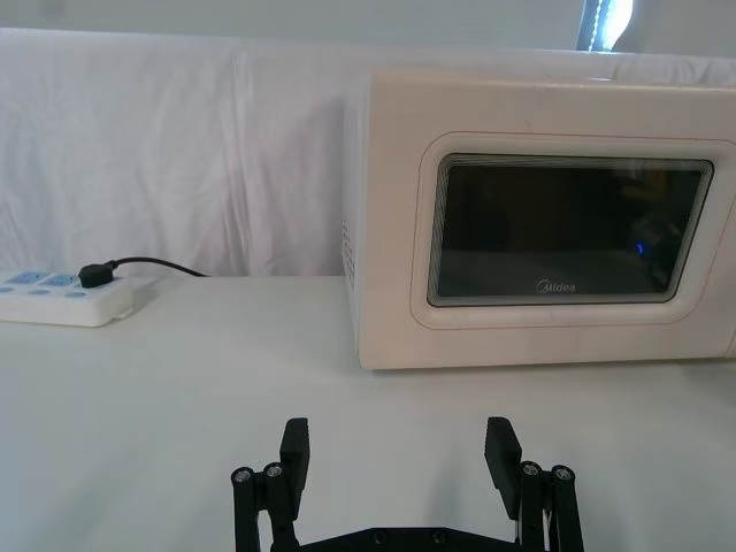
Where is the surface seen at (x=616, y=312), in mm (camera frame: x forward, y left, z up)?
(402, -217, -32)

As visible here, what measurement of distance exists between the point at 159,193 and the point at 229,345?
11.82 inches

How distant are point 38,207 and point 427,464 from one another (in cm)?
62.2

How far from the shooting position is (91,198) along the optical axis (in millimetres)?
620

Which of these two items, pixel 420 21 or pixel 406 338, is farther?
pixel 420 21

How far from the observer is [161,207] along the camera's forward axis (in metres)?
0.64

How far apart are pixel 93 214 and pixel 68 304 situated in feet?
0.72

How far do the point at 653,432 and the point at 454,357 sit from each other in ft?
0.53

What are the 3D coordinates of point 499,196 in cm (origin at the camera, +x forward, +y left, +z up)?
(34.9, -9.8, 6.1)

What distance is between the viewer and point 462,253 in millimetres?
365

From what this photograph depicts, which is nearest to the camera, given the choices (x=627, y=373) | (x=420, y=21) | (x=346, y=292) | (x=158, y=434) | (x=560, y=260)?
(x=158, y=434)

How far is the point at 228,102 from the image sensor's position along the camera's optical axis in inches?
23.56

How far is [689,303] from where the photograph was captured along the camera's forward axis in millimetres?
406

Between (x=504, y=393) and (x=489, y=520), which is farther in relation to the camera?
(x=504, y=393)

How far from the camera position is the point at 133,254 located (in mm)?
654

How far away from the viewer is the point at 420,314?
37.5 centimetres

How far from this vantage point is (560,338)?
0.40 meters
